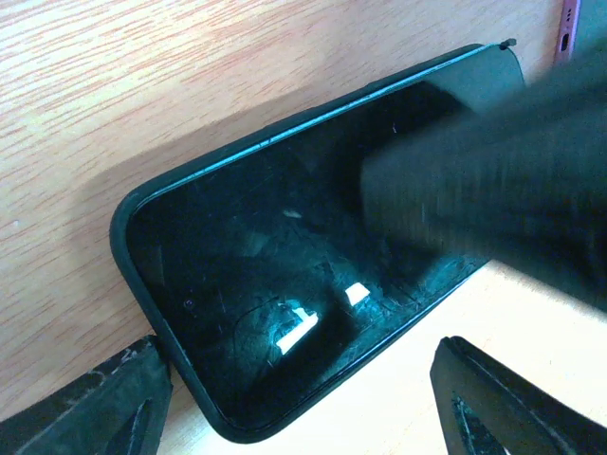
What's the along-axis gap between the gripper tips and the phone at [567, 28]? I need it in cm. 13.0
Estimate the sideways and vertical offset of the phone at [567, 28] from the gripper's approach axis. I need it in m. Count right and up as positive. (0.125, 0.079)
